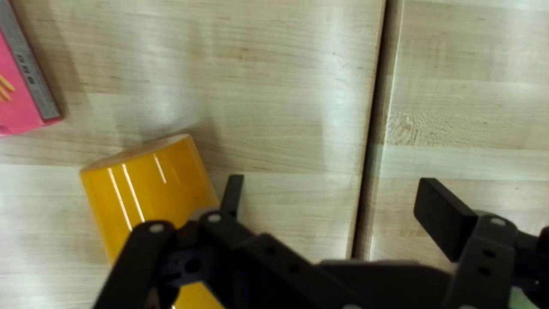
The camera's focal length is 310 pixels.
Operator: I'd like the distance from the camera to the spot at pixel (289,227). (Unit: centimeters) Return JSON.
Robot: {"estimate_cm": 25.7}
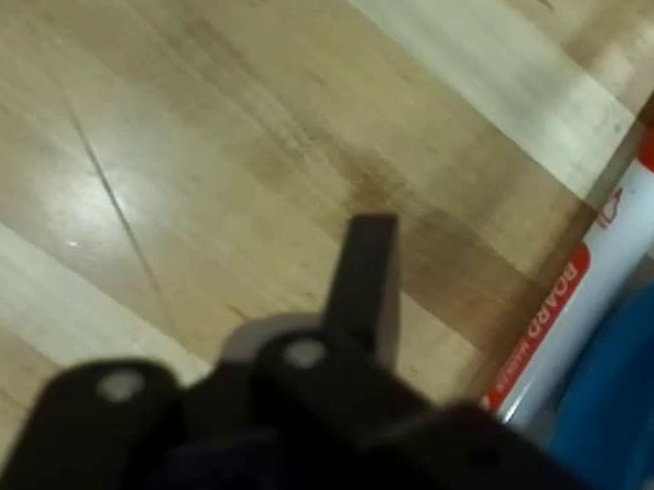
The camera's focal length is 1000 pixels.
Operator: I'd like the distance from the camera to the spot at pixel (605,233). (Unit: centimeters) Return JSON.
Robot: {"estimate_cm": 25.9}
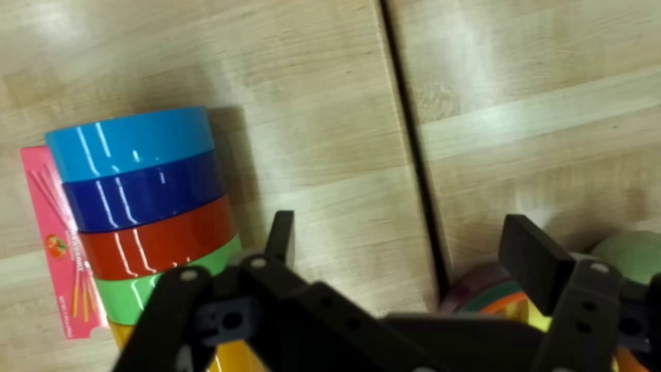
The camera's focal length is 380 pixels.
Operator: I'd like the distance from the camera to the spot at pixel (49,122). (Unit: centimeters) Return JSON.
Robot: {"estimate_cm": 28.4}
